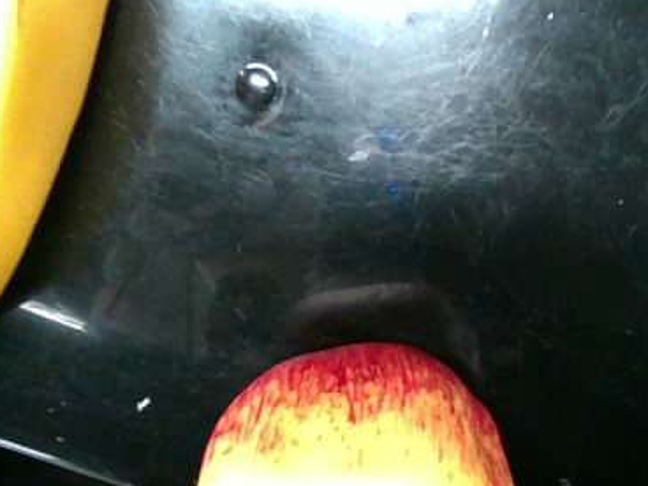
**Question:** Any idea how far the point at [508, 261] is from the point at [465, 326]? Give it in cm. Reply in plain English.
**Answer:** Approximately 1.9 cm.

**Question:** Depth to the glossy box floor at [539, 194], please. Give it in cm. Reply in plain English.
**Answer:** Roughly 15.8 cm from the viewpoint.

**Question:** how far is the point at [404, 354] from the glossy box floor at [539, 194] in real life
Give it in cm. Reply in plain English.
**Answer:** I'd say 5.0 cm.

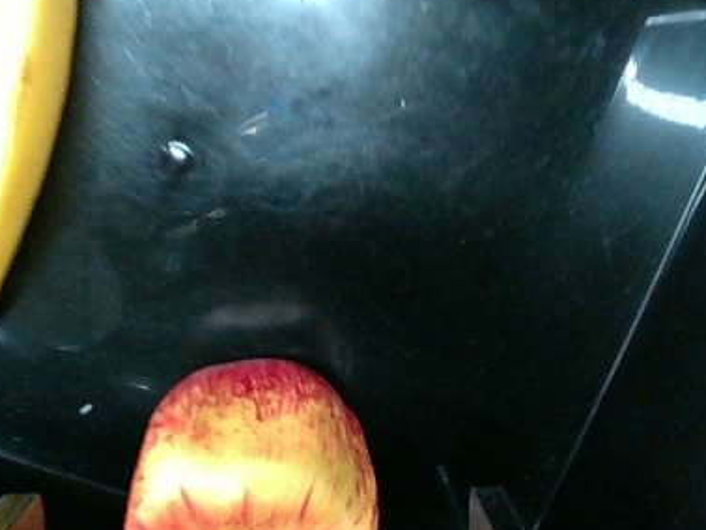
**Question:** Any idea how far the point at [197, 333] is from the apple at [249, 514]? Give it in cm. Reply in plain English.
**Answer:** Approximately 7.1 cm.

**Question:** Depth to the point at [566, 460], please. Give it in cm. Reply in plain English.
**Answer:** Roughly 24.6 cm from the viewpoint.

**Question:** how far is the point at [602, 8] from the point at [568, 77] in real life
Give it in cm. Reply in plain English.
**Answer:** I'd say 2.1 cm.

